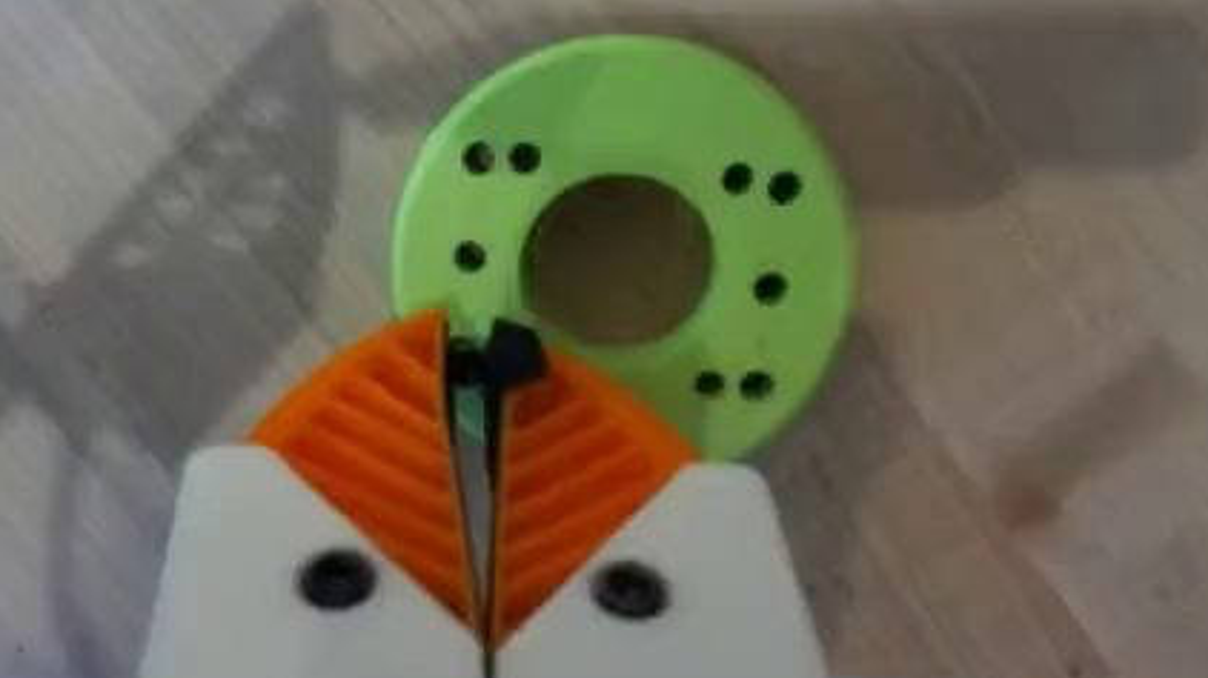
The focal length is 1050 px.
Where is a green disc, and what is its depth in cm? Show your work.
Location: (631, 107)
Edges: (439, 127), (846, 317)
Size in the image = √((846 − 439)² + (317 − 127)²) = 449 px
True size ≈ 8.9 cm
Depth = focal length × true size / size in the image = 1050 × 8.9 / 449 = 20.8 cm
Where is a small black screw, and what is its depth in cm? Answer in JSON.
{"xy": [339, 579], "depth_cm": 12.2}
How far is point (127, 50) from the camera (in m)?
0.221
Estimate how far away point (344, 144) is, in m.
0.219
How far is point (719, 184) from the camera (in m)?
0.205
